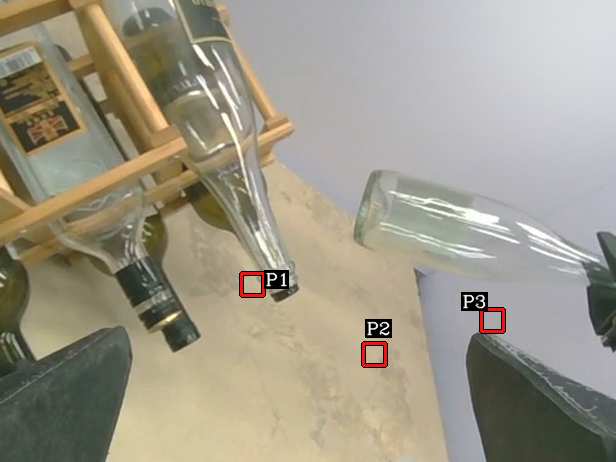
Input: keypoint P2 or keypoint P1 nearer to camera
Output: keypoint P1
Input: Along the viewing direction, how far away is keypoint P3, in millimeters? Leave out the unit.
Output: 1101
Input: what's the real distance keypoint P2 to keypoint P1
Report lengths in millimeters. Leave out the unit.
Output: 279
